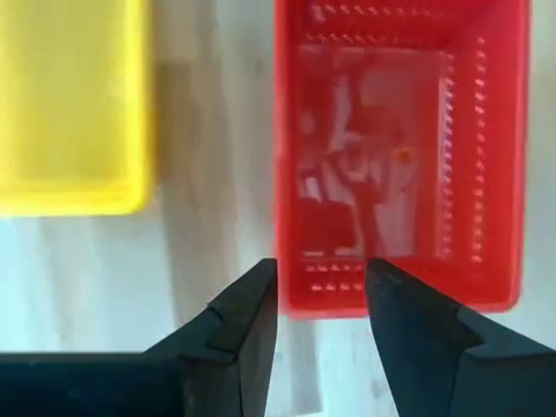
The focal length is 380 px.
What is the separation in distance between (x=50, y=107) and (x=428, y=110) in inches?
8.97

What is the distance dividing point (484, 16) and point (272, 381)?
245 millimetres

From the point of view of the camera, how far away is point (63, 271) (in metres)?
0.23

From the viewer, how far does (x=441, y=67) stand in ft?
0.75

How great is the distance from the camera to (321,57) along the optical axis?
0.23 metres

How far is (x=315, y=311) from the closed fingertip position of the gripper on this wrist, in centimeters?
6.8

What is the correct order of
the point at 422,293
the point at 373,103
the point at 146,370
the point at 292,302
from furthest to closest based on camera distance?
1. the point at 373,103
2. the point at 292,302
3. the point at 422,293
4. the point at 146,370

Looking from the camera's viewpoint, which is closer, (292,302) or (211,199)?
(292,302)

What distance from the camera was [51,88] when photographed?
0.741ft

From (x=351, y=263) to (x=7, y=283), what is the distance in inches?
8.20

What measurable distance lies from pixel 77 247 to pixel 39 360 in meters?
0.22

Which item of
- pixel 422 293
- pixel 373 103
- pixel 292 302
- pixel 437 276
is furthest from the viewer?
pixel 373 103

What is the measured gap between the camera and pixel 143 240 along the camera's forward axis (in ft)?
0.77

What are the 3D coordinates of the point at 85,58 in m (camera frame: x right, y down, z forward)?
(-0.114, -0.089, 0.226)

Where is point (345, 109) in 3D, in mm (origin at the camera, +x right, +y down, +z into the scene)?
(42, -61, 229)

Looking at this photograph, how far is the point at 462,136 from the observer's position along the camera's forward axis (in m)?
0.21

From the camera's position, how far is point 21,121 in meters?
0.23

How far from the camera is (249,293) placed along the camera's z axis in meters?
0.08

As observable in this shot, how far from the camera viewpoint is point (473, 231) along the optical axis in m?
0.20

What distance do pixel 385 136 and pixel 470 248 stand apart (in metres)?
0.08

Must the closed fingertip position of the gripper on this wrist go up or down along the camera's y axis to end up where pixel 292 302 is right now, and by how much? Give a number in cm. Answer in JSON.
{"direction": "down", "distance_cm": 2.3}

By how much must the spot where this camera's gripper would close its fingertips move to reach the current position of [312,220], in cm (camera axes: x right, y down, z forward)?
(0.7, -1.3, 12.1)

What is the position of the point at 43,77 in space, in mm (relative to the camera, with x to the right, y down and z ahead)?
(-138, -77, 225)

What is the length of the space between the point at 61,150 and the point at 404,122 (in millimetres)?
208

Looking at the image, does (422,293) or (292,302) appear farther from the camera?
(292,302)

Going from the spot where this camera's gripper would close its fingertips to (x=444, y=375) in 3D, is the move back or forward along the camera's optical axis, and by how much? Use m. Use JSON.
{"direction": "back", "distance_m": 0.047}

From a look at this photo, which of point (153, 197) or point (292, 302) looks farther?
point (153, 197)
